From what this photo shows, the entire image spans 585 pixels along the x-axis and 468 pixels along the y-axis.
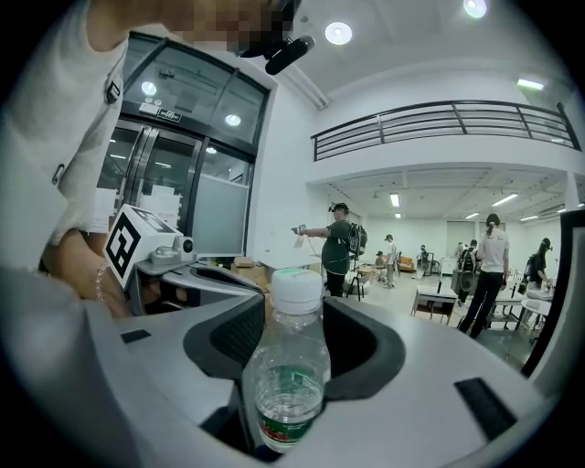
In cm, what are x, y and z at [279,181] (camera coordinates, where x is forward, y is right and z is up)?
(249.9, -26.0, 90.0)

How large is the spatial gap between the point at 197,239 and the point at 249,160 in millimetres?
1681

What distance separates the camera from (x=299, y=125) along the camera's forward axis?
281.2 cm

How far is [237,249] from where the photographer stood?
2.339m

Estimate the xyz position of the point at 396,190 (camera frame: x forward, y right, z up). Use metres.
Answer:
(3.060, 2.675, 1.018)

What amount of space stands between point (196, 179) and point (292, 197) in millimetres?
1757

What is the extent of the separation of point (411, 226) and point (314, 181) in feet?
16.082

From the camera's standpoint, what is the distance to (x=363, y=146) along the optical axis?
231.8cm

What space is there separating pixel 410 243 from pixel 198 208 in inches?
274.62

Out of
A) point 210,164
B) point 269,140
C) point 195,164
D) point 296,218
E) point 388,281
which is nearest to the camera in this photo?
point 195,164

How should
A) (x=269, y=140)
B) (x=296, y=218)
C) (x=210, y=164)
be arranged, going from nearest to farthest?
(x=210, y=164), (x=269, y=140), (x=296, y=218)

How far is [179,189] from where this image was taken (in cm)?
160.3

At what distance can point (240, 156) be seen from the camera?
7.520 feet

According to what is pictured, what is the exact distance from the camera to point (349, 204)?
4.768 m

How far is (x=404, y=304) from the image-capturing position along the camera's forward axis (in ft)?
7.311

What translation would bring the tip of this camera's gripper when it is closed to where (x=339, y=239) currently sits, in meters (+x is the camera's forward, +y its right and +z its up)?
(1.637, 0.607, -0.067)

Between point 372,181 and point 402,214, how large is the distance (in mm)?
3140

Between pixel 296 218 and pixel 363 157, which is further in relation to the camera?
pixel 296 218

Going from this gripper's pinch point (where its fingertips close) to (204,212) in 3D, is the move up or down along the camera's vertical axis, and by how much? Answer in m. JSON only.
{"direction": "up", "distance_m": 0.318}

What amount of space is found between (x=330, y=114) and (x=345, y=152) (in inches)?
55.33

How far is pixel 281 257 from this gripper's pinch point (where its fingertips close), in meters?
2.256

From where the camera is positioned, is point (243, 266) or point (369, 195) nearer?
point (243, 266)

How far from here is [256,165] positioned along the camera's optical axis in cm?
233.5

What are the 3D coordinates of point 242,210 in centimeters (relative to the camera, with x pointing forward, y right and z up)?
(239.1, -90.4, 34.2)

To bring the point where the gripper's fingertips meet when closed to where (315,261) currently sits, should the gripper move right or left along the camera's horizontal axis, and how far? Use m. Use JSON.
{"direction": "right", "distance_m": 0.374}

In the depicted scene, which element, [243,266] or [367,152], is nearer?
[243,266]

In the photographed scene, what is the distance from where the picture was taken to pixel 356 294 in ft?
10.055
